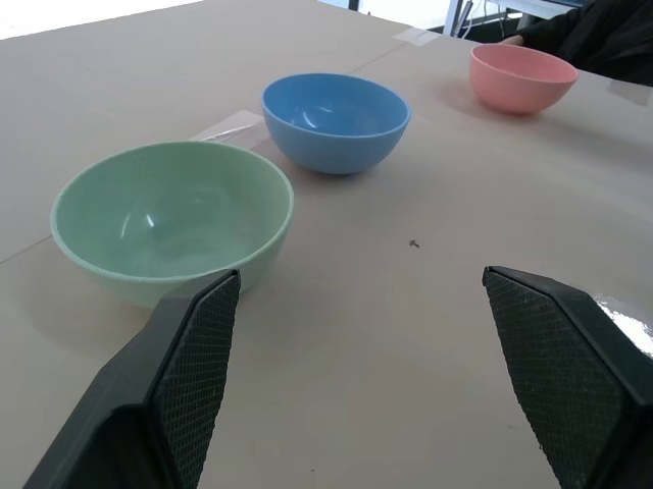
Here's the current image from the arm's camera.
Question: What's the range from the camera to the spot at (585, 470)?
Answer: 6.5 centimeters.

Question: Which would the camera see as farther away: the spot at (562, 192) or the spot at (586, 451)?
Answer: The spot at (562, 192).

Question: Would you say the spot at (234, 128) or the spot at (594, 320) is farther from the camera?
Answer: The spot at (234, 128).

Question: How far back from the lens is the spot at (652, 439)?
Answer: 5.6 centimeters.

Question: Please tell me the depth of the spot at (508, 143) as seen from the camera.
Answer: 44.6 centimeters.

